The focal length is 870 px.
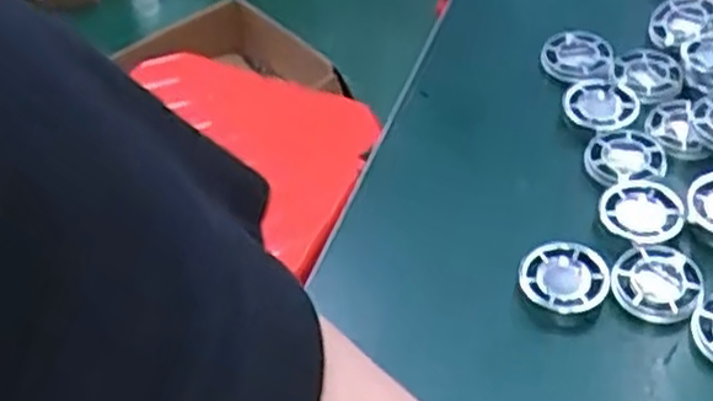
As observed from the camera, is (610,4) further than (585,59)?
Yes

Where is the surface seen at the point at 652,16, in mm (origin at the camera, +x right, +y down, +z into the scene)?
(176, -109, 519)

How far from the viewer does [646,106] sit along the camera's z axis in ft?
1.516

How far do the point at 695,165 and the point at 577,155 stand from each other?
58 mm

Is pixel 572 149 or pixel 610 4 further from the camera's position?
pixel 610 4

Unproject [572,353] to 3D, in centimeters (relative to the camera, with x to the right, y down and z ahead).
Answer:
(9.4, 6.7, 37.5)

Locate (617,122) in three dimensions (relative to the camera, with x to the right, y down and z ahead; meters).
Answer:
(0.136, -0.041, 0.453)

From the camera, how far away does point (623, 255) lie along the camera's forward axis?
39.5cm

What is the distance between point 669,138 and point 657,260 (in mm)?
79

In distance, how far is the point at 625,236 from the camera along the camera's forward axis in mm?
401

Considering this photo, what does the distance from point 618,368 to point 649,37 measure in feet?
0.763

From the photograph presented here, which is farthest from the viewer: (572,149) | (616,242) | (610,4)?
(610,4)

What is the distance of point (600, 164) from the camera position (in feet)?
1.412

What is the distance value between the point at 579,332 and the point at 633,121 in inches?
5.17

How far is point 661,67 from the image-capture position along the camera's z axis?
1.572ft

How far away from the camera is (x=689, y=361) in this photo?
1.186 ft

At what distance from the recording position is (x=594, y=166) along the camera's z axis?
1.409ft

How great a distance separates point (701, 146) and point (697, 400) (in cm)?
14.2

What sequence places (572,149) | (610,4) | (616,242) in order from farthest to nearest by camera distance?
1. (610,4)
2. (572,149)
3. (616,242)

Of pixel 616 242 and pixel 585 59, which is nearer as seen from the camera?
pixel 616 242

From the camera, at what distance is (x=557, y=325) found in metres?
0.376

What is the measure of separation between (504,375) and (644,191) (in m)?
0.112

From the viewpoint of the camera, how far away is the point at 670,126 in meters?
0.445
